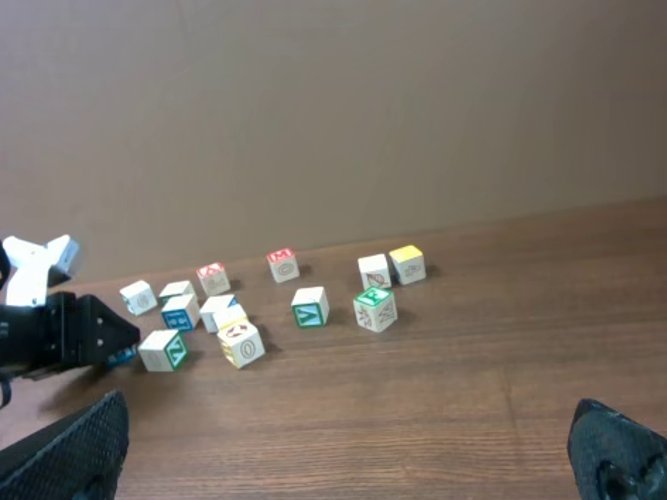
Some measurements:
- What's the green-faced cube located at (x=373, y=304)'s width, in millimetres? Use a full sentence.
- To grasp the green-faced cube located at (x=373, y=304), the gripper must open about 39 millimetres.
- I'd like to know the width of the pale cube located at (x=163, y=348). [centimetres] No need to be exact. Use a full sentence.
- From the image, the width of the pale cube located at (x=163, y=348) is estimated at 4 centimetres.
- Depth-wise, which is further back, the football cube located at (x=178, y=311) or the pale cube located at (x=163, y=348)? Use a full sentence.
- From the camera's viewpoint, the farther of the football cube located at (x=178, y=311) and the pale cube located at (x=163, y=348) is the football cube.
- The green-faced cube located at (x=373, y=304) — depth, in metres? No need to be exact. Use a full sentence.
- Measured from the camera, the green-faced cube located at (x=373, y=304) is 0.43 metres away.
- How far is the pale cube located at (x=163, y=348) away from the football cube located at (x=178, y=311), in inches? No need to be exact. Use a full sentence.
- The 3D distance between the pale cube located at (x=163, y=348) and the football cube located at (x=178, y=311) comes to 3 inches.
